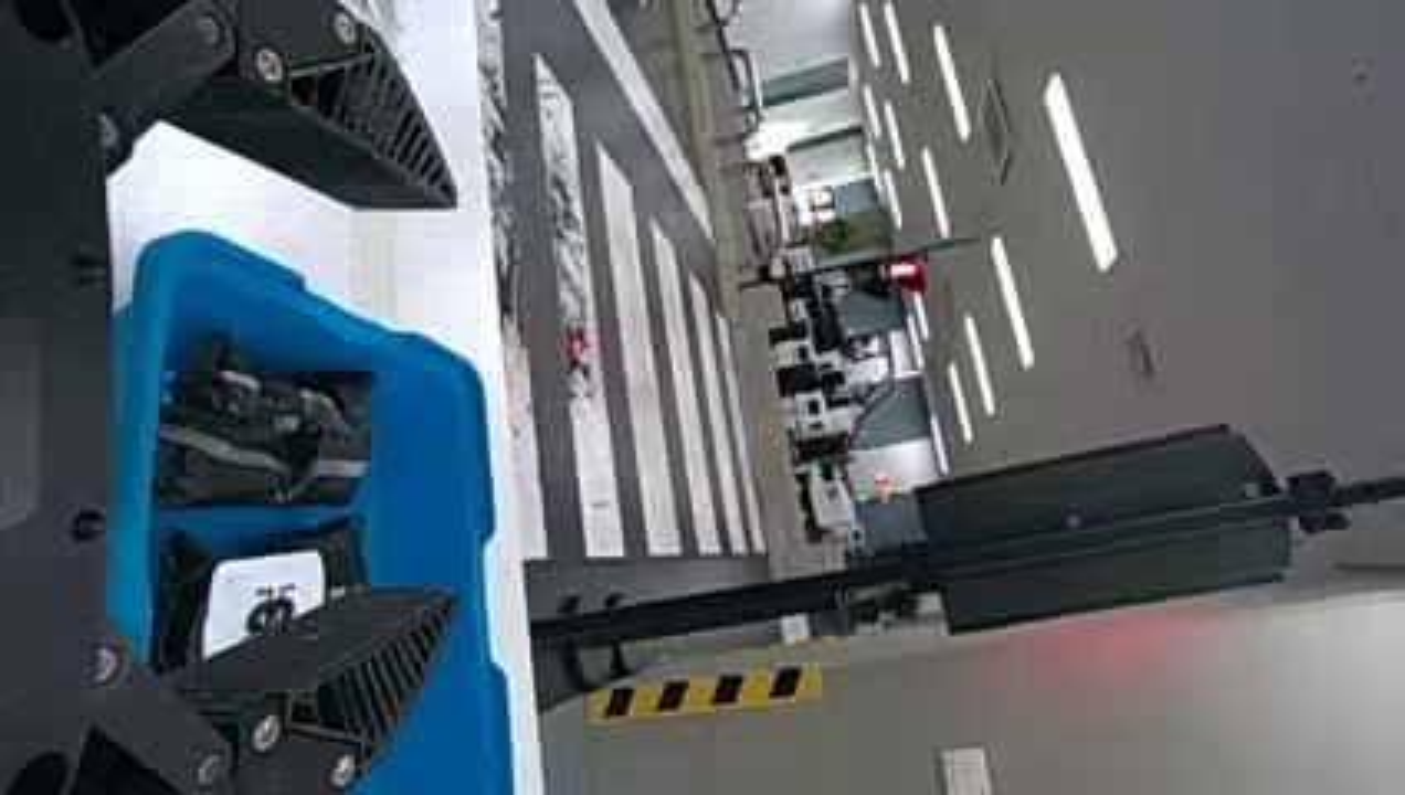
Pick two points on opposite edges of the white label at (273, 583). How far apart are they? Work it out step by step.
True span ~ 5.3 cm
Edges: (209, 613), (318, 563)
Apparent span = sqrt((318 - 209)**2 + (613 - 563)**2) = 120 px
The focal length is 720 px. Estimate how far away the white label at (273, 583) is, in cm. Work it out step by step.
Distance = focal length * true span / apparent span = 720 * 5.3 / 120 = 31.8 cm
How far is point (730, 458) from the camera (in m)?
5.747
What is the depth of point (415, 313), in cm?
56.9
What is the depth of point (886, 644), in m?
2.456
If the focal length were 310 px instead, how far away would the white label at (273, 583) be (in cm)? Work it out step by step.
Distance = focal length * true span / apparent span = 310 * 5.3 / 120 = 13.7 cm
